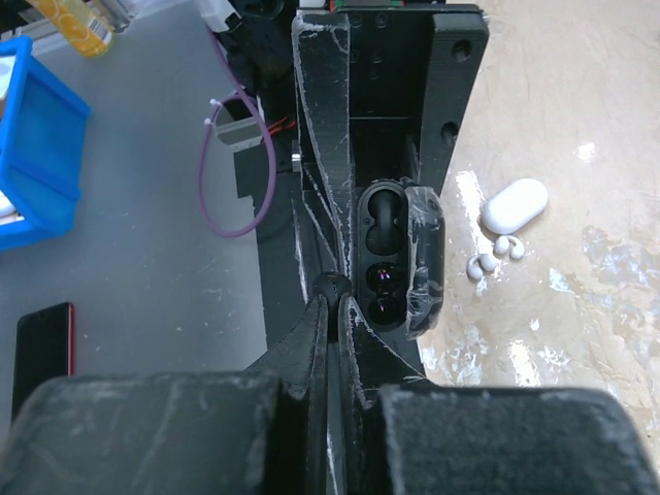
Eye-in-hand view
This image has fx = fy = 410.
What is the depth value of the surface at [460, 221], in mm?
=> 418 mm from the camera.
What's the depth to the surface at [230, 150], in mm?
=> That's 509 mm.
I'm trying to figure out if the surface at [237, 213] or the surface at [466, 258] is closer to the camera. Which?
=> The surface at [466, 258] is closer to the camera.
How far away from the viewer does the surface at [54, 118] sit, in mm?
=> Around 527 mm.
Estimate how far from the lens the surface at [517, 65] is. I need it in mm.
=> That's 461 mm.
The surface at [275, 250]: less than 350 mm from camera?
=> no
